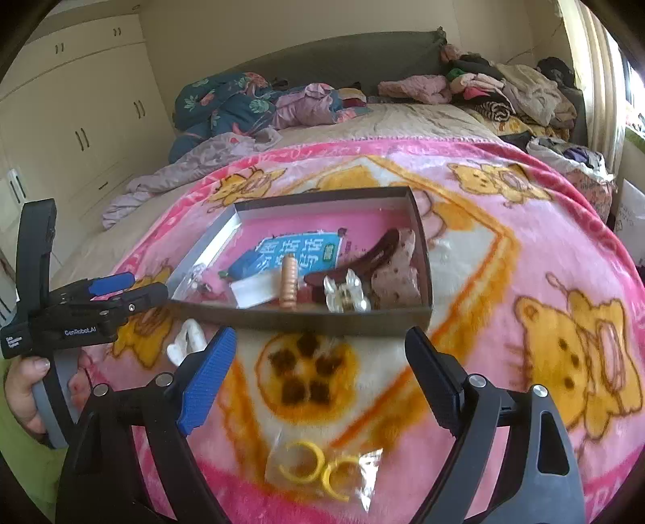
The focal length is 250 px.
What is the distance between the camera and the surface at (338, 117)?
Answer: It's roughly 1.068 meters from the lens.
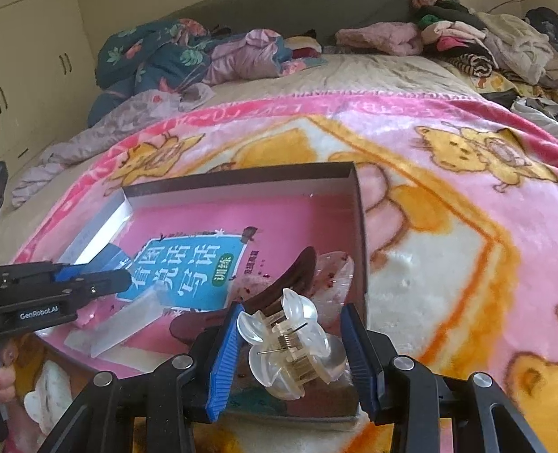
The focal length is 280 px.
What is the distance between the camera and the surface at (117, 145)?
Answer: It's roughly 0.564 meters from the lens.
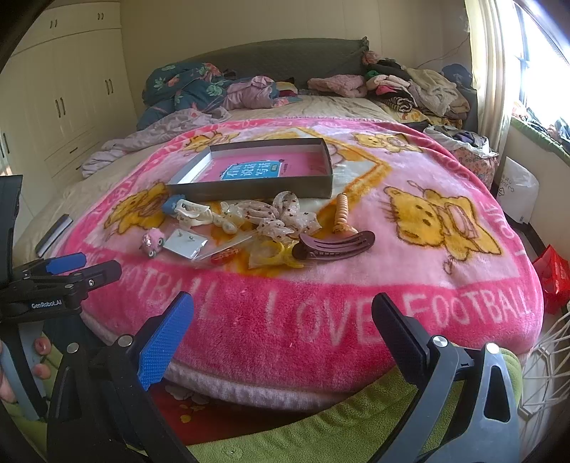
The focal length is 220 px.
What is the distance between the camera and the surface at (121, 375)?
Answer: It's roughly 0.047 meters from the lens.
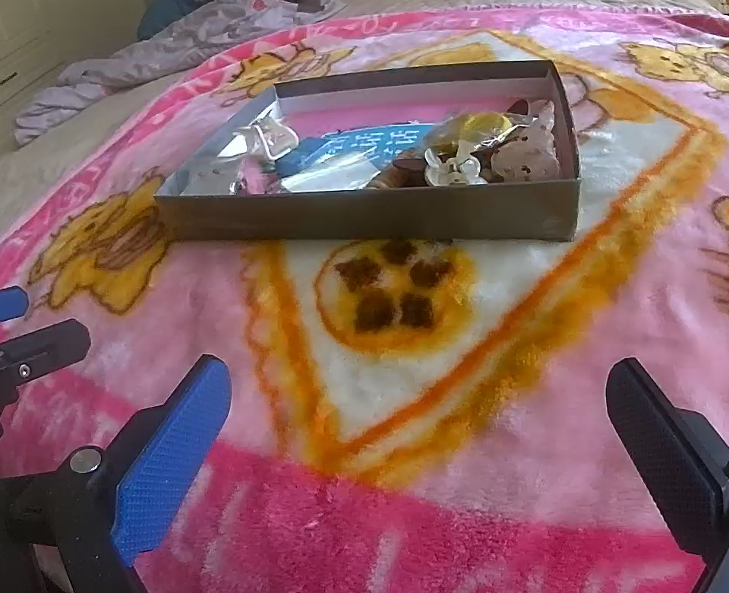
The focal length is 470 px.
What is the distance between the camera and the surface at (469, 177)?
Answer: It's roughly 0.262 meters from the lens.
